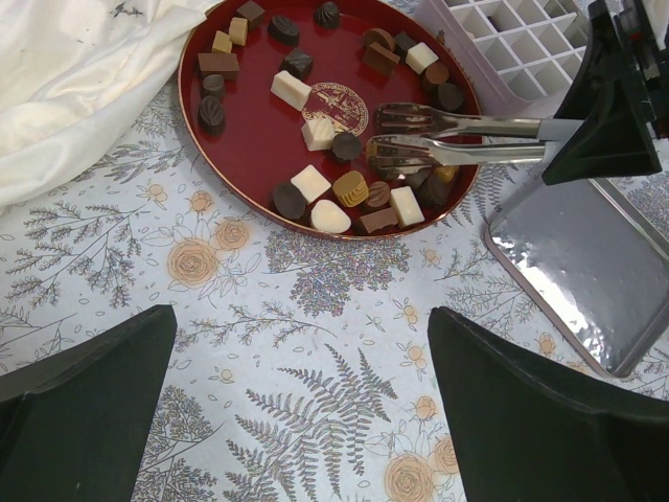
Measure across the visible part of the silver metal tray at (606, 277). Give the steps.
Real span: about 18.9 cm
Opposite edges: (526, 191), (659, 335)
Apparent span = sqrt((659 - 526)^2 + (335 - 191)^2) = 196 px
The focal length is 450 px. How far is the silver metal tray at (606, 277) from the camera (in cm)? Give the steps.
Depth = focal length * real span / apparent span = 450 * 18.9 / 196 = 43.4 cm
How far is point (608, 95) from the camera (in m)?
0.290
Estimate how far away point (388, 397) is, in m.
0.356
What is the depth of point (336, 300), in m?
0.376
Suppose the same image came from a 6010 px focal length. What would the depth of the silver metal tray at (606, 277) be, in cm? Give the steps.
Depth = focal length * real span / apparent span = 6010 * 18.9 / 196 = 579.5 cm
